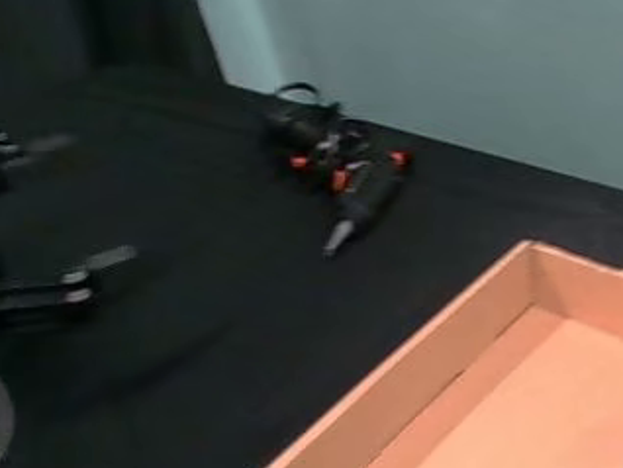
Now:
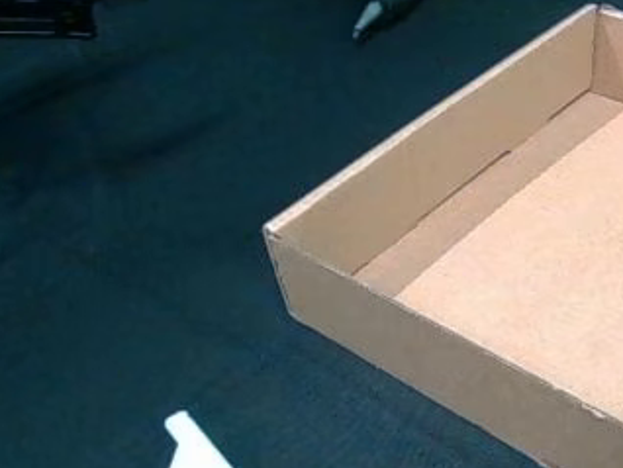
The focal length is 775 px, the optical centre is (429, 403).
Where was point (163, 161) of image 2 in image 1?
[161, 389]
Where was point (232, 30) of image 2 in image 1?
[221, 246]
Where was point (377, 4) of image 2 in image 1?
[347, 223]
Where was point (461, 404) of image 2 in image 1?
out of view
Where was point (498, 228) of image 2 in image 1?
[448, 454]
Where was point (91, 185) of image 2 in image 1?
[98, 416]
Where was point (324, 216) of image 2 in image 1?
out of view
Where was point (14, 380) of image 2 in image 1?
out of view
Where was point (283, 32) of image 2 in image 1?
[265, 247]
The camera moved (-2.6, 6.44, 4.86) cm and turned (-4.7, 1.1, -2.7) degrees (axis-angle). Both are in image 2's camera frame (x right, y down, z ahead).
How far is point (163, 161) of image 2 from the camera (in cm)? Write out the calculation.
Match in image 1: (161, 389)
Lens distortion: small
With the camera's turn undone = (161, 389) rotated by (4.7, -1.1, 2.7) degrees = (145, 312)
Disparity in y = 312 - 161 = 151 px
Pixels from centre = 312 - 403 = -91 px
Depth = (focal length * move down - pixels from centre * move ahead) / disparity = (775 * 6.44 - (-91) * 4.86) / 151 = (4991 - (-442.26)) / 151 = 5433.26 / 151 = 36.0 cm
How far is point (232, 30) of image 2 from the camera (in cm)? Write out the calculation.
Match in image 1: (221, 246)
Lens distortion: small
With the camera's turn undone = (221, 246) rotated by (4.7, -1.1, 2.7) degrees = (210, 167)
Disparity in y = 167 - 30 = 137 px
Pixels from centre = 167 - 403 = -236 px
Depth = (focal length * move down - pixels from centre * move ahead) / disparity = (775 * 6.44 - (-236) * 4.86) / 137 = (4991 - (-1146.96)) / 137 = 6137.96 / 137 = 44.8 cm
